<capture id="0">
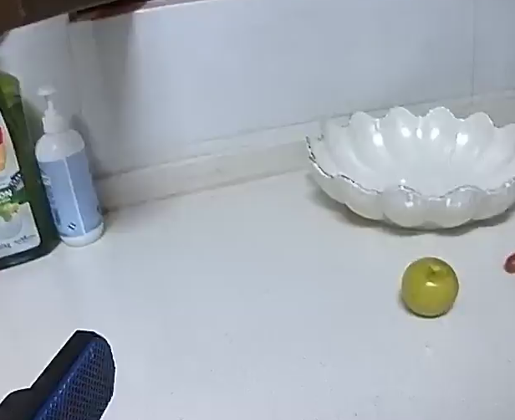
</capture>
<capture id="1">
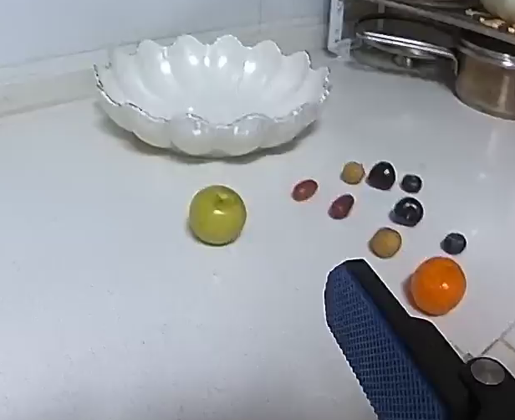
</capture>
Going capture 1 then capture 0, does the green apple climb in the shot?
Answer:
no
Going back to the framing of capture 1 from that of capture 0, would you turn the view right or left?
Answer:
right
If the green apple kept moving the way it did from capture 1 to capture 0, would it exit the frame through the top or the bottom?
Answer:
the bottom
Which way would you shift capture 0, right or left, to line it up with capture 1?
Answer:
left
